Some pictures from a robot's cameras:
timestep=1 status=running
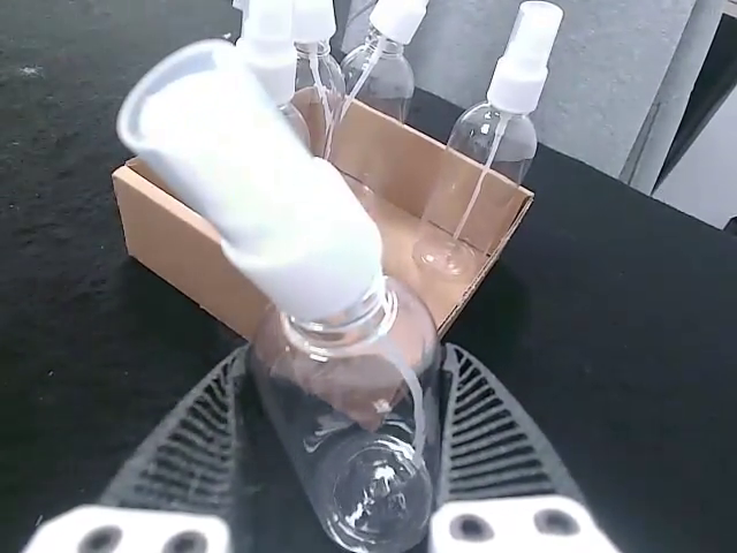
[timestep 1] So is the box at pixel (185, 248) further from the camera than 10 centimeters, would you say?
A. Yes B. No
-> A
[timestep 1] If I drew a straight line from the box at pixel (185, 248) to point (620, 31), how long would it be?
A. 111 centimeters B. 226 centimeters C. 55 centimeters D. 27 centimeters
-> C
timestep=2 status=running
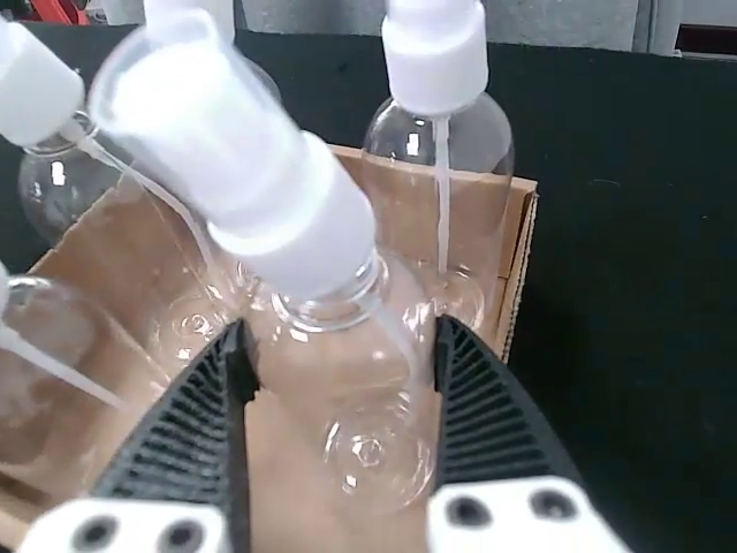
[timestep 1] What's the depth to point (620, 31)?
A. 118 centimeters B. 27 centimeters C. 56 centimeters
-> C
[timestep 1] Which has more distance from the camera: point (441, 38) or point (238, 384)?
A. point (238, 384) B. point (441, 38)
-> B
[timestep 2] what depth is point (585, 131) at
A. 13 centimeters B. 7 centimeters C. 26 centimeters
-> C
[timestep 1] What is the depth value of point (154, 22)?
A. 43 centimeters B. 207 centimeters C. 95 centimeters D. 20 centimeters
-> A
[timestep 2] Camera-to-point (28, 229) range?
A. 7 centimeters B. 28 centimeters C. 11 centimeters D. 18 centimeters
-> B
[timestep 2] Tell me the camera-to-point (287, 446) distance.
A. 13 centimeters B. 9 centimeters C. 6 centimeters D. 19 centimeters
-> D
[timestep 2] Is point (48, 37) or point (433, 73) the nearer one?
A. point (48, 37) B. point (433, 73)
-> B
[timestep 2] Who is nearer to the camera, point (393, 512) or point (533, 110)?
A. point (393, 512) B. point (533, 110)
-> A
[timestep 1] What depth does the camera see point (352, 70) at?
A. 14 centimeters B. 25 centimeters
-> B
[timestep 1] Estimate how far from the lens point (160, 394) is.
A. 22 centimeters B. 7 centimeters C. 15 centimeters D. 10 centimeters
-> A
